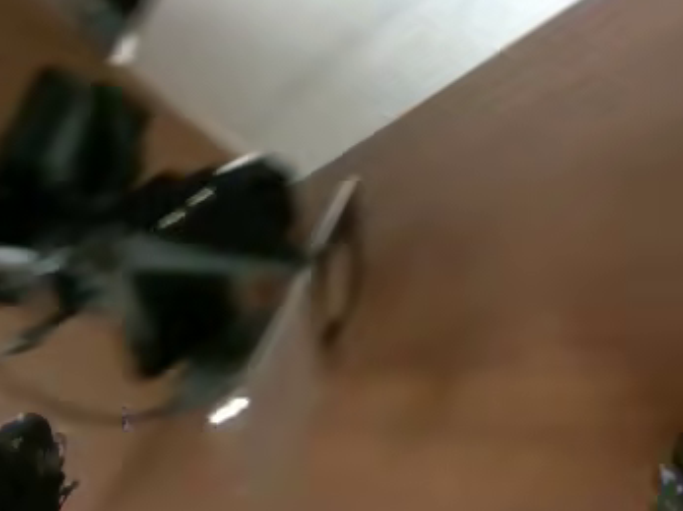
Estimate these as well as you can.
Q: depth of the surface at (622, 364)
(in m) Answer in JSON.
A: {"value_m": 0.306}
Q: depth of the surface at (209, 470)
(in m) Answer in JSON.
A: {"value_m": 0.628}
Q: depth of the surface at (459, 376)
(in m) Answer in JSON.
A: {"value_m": 0.405}
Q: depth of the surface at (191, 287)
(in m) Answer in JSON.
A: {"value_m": 0.350}
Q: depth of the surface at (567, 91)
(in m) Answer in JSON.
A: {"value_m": 0.525}
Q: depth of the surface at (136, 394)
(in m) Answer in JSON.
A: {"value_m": 0.996}
